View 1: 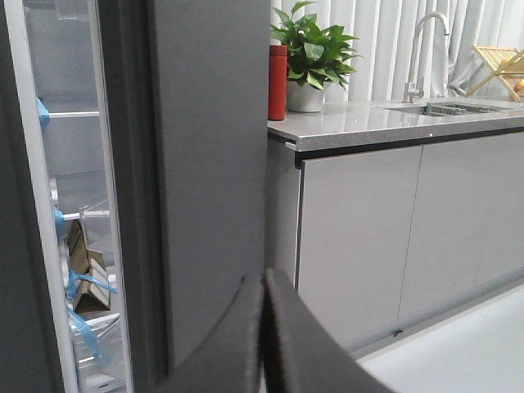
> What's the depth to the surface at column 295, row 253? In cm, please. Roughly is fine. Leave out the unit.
118
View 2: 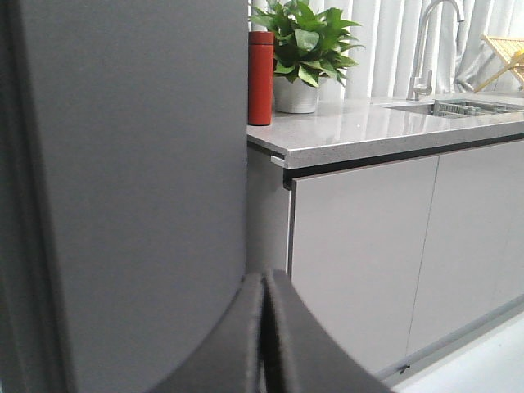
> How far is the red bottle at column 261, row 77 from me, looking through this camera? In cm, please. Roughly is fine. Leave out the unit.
107
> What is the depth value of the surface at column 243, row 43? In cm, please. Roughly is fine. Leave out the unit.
74
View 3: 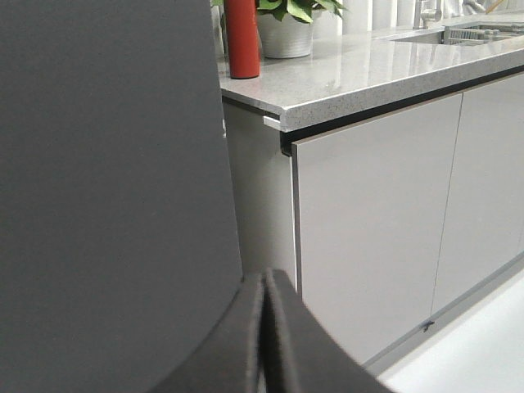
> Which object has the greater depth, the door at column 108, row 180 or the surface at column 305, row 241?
surface at column 305, row 241
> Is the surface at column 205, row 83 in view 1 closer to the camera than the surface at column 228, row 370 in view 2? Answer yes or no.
No
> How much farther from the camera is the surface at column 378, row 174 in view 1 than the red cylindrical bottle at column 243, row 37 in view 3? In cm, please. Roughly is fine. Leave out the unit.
41
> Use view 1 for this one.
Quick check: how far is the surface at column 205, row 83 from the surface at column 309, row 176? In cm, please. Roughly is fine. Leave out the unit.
47
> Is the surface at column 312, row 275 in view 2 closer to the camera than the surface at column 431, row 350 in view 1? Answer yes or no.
Yes
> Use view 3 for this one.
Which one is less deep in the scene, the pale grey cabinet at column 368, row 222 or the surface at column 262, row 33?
pale grey cabinet at column 368, row 222
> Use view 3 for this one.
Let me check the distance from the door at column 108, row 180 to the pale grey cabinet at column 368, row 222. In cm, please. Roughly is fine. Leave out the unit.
61
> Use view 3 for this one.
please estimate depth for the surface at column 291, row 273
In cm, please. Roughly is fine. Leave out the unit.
86
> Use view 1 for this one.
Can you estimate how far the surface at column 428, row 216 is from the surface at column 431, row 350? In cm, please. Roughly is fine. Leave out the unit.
50
